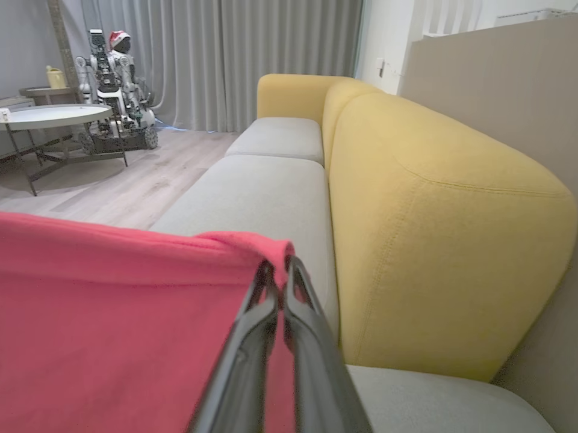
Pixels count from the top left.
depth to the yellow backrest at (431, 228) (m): 0.43
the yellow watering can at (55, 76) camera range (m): 2.51
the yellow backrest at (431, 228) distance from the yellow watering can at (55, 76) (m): 3.28
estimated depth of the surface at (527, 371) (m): 0.50
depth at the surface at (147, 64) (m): 3.41
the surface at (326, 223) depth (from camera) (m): 0.95
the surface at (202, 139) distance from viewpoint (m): 3.27
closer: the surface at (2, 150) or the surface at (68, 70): surface at (2, 150)
